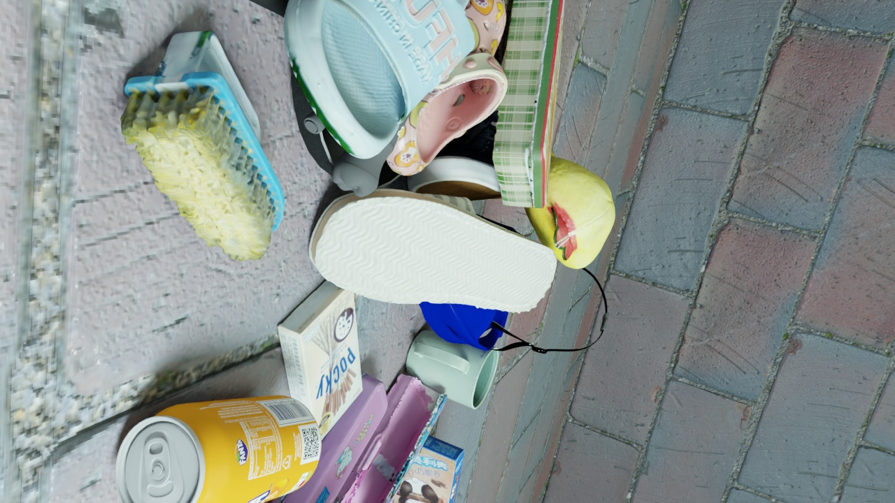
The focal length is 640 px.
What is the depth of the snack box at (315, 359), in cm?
61.1
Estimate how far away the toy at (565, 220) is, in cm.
74.2
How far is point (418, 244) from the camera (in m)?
0.591
